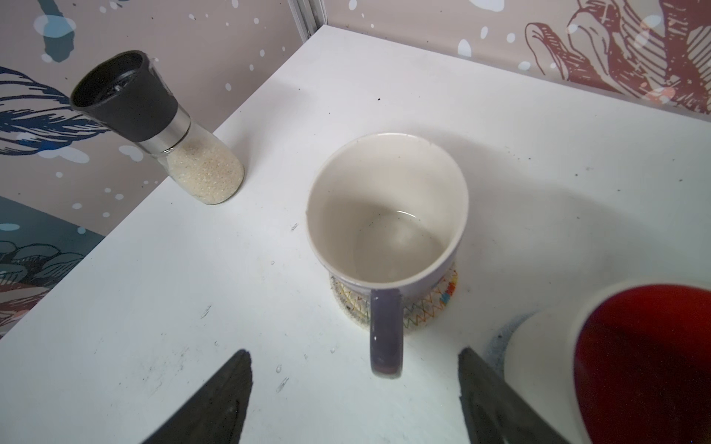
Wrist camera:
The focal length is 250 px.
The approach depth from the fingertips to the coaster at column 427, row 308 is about 7.6 centimetres.
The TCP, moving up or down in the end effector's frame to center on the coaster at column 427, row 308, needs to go 5.0 centimetres down.
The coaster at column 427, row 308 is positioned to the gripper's right.
